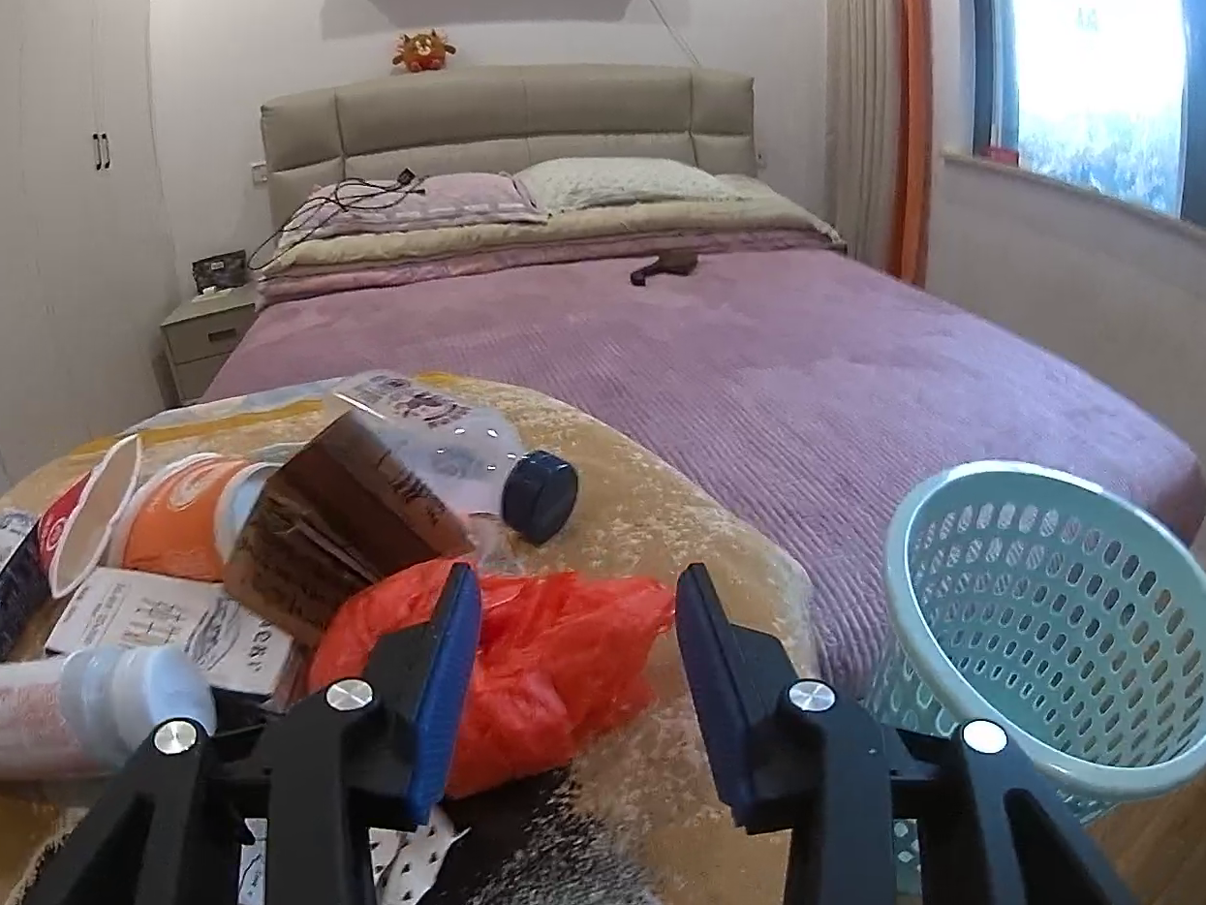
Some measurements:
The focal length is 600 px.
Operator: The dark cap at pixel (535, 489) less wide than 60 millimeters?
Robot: Yep.
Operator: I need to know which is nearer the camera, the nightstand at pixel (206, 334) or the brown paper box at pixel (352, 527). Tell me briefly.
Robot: Closer: the brown paper box
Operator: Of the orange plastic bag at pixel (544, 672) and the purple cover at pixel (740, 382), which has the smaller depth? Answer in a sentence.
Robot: It looks like the orange plastic bag is nearer.
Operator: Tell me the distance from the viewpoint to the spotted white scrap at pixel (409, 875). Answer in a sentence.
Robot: The depth is 133 millimeters.
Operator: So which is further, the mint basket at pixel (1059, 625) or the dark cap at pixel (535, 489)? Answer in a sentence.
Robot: The more distant is the mint basket.
